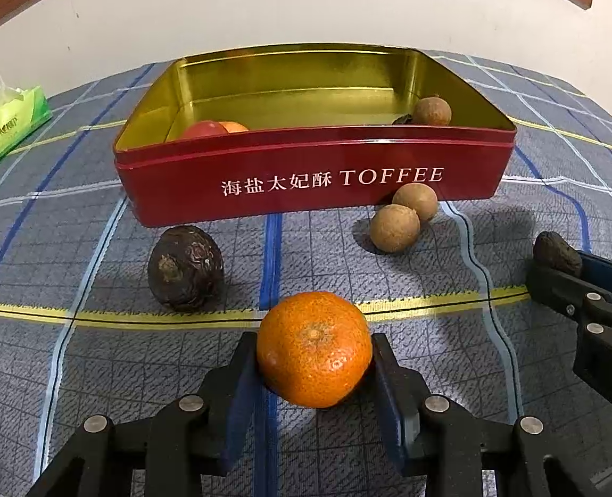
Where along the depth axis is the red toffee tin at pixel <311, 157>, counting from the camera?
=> Roughly 15.8cm.
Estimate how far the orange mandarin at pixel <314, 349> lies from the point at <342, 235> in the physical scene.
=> Roughly 8.4cm.
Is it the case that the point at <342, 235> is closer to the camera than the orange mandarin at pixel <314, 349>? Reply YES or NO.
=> NO.
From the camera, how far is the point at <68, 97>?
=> Roughly 38.0cm.
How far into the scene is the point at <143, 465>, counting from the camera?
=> Roughly 6.2cm.
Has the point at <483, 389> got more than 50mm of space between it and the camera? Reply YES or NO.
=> YES.
